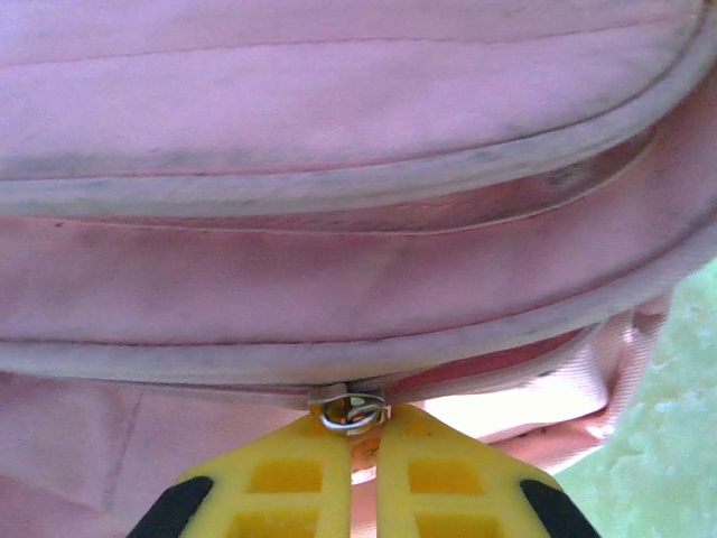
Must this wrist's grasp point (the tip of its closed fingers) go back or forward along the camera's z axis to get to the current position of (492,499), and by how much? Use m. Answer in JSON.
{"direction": "back", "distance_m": 0.036}

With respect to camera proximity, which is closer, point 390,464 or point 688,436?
point 390,464

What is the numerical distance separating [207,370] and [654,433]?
0.940ft

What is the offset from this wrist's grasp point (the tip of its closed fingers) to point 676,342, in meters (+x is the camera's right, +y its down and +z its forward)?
(0.200, 0.017, 0.181)

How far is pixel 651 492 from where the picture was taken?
0.26 metres

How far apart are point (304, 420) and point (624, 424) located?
0.25 m

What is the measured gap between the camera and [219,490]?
0.06m

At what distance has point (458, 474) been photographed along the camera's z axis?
0.07 m

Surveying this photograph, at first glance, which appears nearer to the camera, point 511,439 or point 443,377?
point 443,377

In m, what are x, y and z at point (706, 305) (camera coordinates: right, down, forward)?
(0.230, 0.024, 0.288)

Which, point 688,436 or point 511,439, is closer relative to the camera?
point 511,439

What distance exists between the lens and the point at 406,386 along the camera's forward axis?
3.35 inches

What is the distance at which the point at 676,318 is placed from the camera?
0.28 m

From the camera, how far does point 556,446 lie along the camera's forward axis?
12.4cm

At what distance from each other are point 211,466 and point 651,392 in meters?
0.28

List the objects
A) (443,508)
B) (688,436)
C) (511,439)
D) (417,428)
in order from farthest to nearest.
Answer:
(688,436), (511,439), (417,428), (443,508)

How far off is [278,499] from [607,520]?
0.26 meters

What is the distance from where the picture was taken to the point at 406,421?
0.08 metres

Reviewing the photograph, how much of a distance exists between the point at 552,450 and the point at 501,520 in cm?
8.0

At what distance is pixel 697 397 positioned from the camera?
0.28m

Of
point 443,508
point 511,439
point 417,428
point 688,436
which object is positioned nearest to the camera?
point 443,508

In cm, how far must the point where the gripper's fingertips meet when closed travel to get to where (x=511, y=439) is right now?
5.7

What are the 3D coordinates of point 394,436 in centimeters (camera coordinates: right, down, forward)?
(0.6, 2.9, 7.7)

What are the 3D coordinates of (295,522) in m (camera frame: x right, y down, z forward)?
(-0.008, 0.034, 0.059)

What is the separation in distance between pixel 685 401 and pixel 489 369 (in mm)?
264

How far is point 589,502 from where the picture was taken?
241 millimetres
